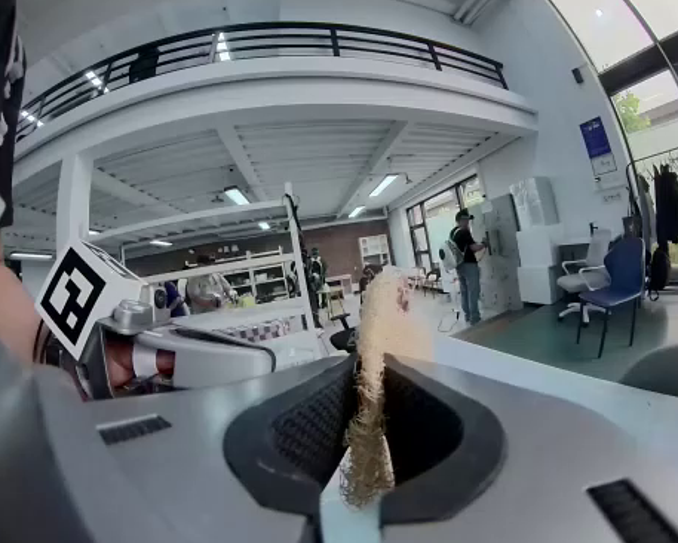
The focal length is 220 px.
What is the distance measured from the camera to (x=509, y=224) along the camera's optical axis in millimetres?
2639

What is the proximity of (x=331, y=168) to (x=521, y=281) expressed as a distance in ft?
11.31

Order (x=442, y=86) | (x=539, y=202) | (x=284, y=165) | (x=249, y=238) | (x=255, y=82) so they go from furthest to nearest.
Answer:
(x=249, y=238)
(x=284, y=165)
(x=539, y=202)
(x=442, y=86)
(x=255, y=82)

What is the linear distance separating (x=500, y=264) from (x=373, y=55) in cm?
346.5

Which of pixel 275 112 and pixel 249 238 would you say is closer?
pixel 275 112

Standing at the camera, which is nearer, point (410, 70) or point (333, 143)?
point (410, 70)

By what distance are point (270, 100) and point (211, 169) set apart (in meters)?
1.85

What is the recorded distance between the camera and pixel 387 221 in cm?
528.5

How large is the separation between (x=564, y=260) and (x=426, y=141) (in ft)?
8.67

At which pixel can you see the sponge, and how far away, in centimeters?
(371, 396), 8.9 centimeters

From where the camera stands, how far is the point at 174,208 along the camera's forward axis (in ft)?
12.52

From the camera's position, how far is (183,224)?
1.77m

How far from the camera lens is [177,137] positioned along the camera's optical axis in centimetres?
196.6

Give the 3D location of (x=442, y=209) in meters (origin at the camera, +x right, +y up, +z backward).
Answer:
(2.404, 1.415, -4.692)

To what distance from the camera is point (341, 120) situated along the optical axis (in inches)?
88.18

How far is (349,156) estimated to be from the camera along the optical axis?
3.17 m

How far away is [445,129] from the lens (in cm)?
260.3

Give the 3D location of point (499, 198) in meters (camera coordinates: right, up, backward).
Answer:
(2.407, 1.079, -2.729)
